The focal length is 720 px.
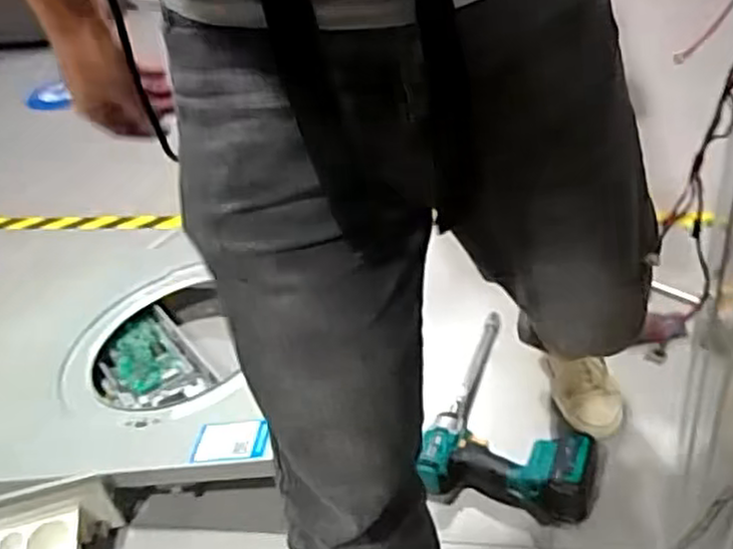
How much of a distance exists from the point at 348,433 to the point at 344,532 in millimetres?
89

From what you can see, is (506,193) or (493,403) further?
(493,403)

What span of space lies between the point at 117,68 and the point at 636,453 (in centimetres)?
85.9

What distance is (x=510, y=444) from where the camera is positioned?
1218 millimetres

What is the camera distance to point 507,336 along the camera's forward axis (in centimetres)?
130.3

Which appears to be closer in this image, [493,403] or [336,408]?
[336,408]

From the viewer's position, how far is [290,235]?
51.5 centimetres

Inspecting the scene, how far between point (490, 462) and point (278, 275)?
2.030ft

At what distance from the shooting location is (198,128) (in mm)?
525

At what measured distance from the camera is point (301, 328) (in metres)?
0.532

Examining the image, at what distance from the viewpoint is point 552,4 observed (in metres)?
0.521

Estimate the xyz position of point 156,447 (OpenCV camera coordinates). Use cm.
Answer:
(-29.9, 25.0, 109.3)

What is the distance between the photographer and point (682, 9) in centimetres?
104.5

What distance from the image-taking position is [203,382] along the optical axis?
1.257m

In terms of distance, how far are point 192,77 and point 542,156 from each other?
26.1cm

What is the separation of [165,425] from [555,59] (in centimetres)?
84.2

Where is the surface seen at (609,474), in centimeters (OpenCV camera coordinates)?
(35.5, 28.9, 101.9)

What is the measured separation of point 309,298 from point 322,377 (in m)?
0.061

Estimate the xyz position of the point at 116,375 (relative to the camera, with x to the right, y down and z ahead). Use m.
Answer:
(-0.426, 0.176, 1.316)

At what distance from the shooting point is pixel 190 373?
4.180 ft
